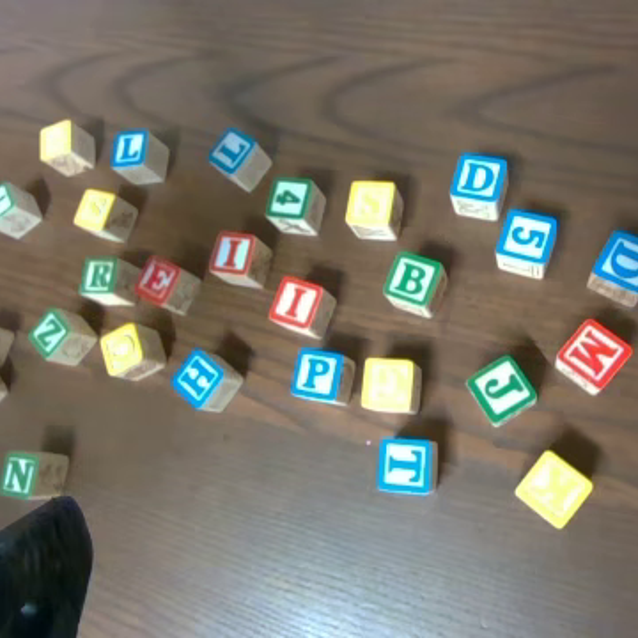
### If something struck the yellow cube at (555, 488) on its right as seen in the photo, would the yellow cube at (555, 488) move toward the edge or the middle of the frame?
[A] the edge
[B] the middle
[B] the middle

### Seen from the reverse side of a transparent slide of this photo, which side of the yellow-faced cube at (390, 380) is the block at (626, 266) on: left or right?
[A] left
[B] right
[A] left

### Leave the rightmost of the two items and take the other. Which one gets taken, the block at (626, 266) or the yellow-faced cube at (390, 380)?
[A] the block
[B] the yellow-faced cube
[B] the yellow-faced cube

